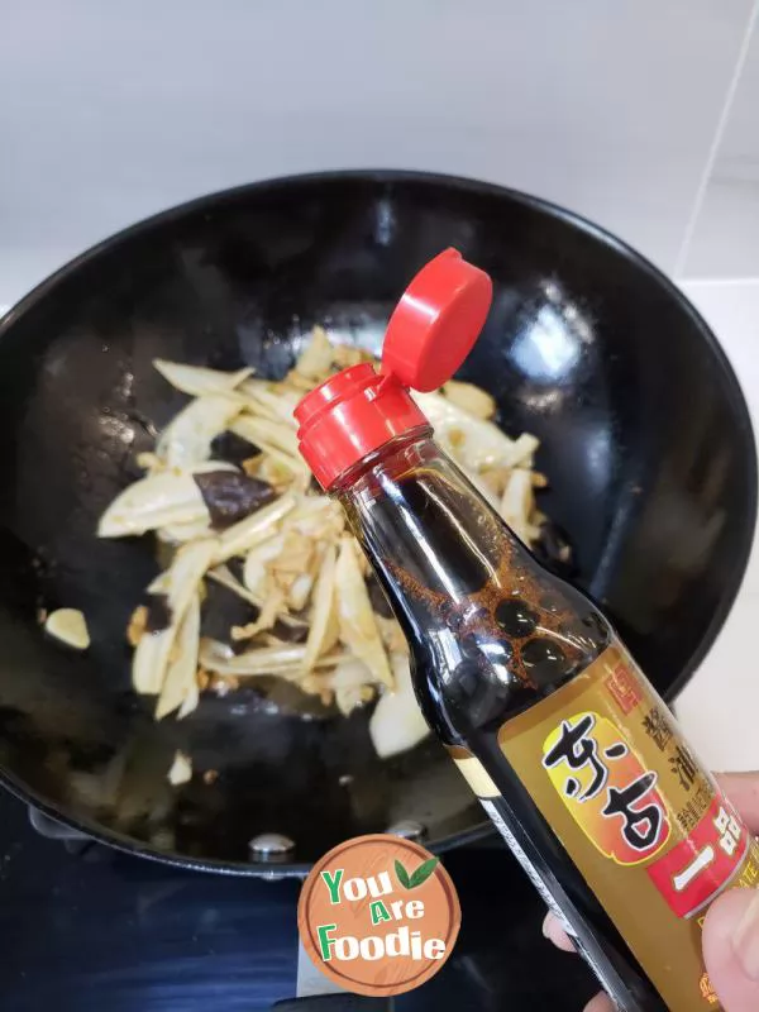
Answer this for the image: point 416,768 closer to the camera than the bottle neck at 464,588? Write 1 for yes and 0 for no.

0

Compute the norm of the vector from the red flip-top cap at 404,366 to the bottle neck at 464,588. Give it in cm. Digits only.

5.4

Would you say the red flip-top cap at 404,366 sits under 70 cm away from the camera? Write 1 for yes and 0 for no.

1

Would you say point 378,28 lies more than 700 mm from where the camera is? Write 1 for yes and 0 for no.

0

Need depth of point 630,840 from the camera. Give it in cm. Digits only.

28.0

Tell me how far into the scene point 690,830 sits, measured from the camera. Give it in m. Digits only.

0.285

